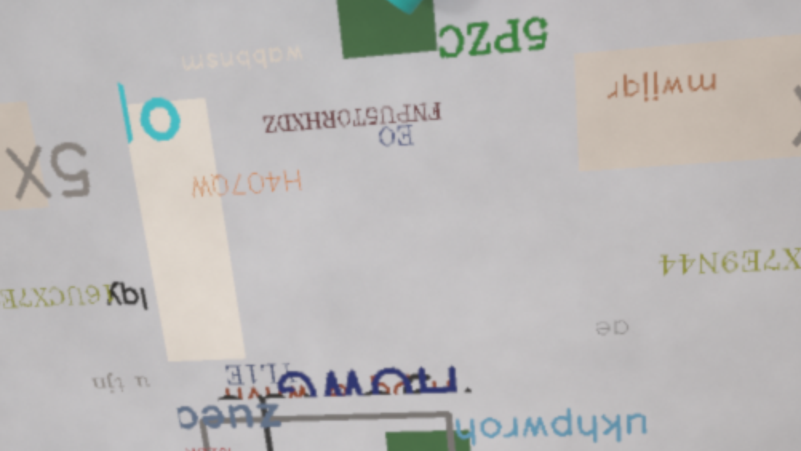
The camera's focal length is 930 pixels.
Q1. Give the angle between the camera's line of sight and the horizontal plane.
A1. 72°

